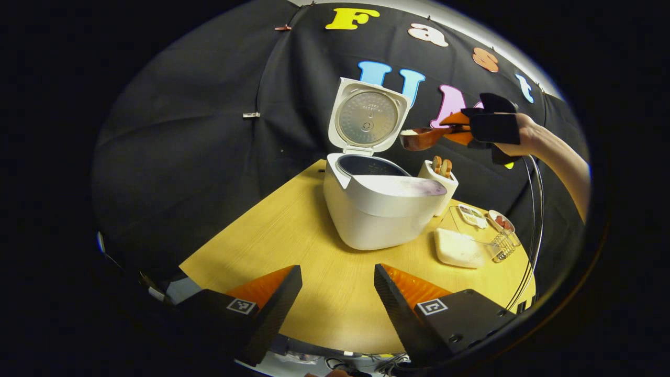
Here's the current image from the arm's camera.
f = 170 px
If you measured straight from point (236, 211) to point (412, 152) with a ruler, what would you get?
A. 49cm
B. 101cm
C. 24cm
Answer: B
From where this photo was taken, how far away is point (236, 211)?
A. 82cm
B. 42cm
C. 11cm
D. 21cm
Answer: A
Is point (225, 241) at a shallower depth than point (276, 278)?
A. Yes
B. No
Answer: B
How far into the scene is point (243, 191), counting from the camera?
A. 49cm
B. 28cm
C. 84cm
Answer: C
